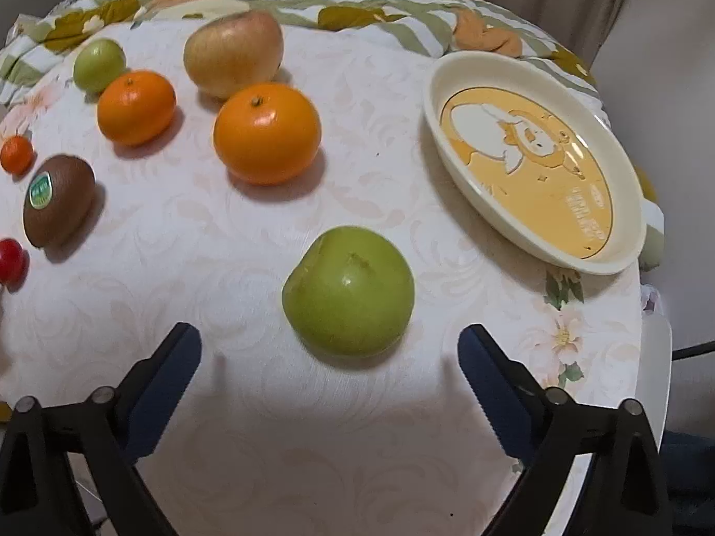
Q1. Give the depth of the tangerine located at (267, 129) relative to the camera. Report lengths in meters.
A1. 0.143 m.

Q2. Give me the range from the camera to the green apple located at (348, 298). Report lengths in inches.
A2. 4.2 in.

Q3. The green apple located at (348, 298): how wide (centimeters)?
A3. 4.7 cm.

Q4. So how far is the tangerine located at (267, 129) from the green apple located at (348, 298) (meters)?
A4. 0.088 m.

